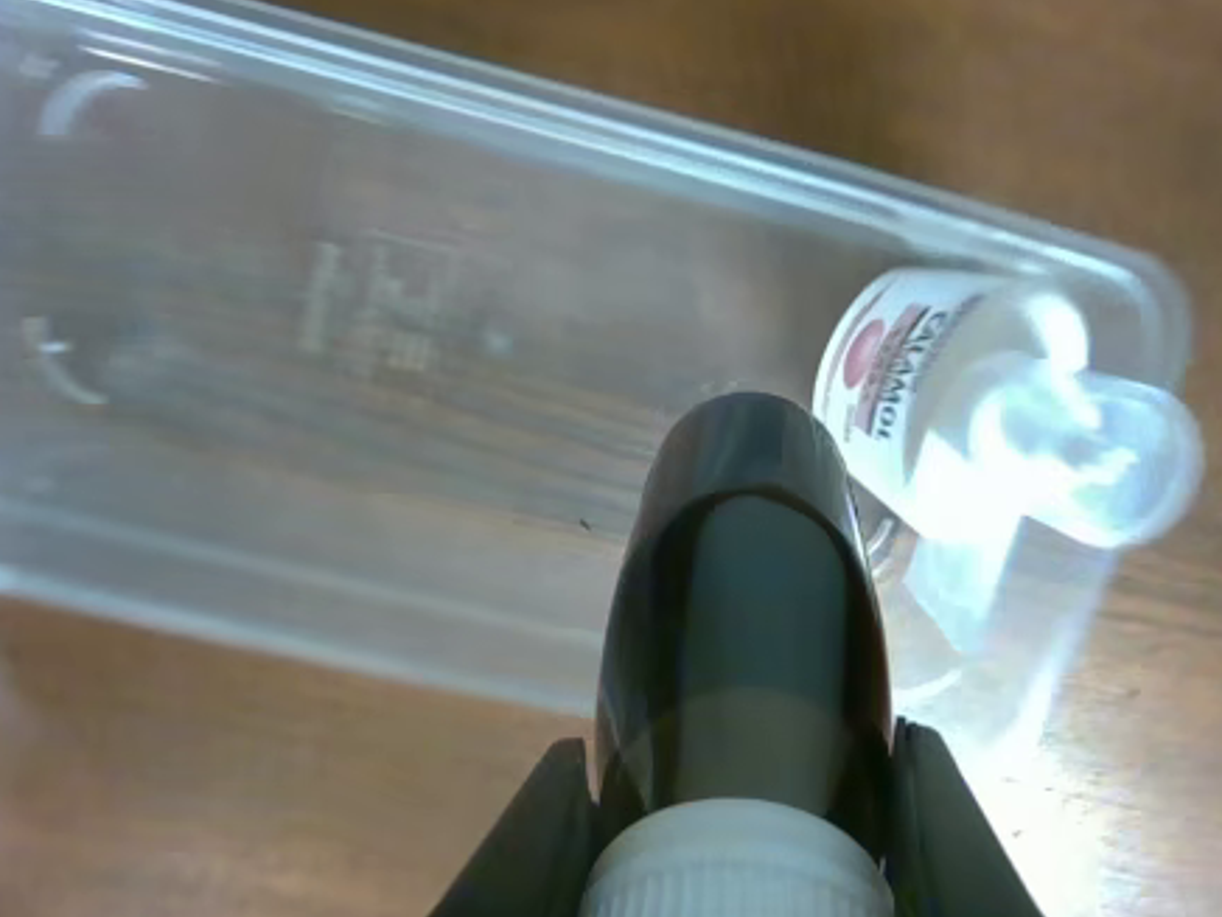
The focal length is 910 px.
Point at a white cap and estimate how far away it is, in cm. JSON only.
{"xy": [732, 881], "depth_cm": 6.7}
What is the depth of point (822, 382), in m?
0.279
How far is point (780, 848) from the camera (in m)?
0.069
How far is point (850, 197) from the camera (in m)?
0.286
